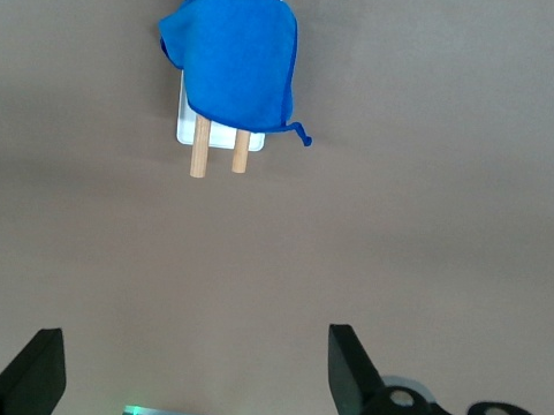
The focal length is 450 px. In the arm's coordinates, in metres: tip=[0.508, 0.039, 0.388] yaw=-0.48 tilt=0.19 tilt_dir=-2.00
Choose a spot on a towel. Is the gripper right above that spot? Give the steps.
Towel: pixel (229, 36)
Where the gripper would land: (214, 127)
Error right in the picture ≈ 0.018 m
Error up in the picture ≈ 0.105 m
Picture right, in the arm's axes = (cos(yaw), sin(yaw)) = (cos(-0.48), sin(-0.48)) = (0.887, -0.462)
Picture up, in the arm's axes = (-sin(yaw), cos(yaw)) = (0.462, 0.887)
Move = error right × picture right + error up × picture up = 0.018 × (0.887, -0.462) + 0.105 × (0.462, 0.887) = (0.064, 0.085) m
Target = tip + move = (0.508, 0.039) + (0.064, 0.085) = (0.572, 0.124) m
Length of the move = √(0.064² + 0.085²) = 0.106 m
Lined up (within 0.02 m)? 0.106 ≥ 0.02, so no
